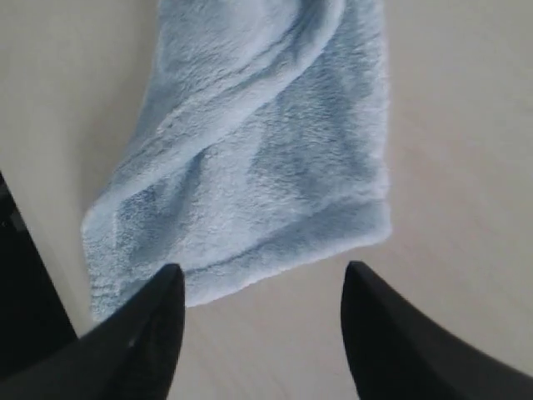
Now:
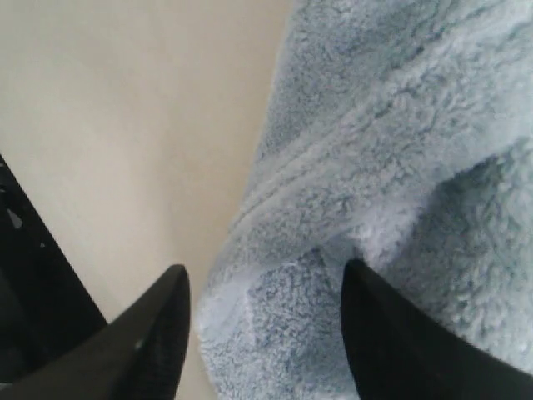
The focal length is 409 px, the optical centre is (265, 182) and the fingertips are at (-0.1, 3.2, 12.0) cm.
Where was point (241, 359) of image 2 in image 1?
[105, 252]
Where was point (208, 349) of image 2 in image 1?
[87, 243]
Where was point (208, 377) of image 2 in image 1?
[85, 260]
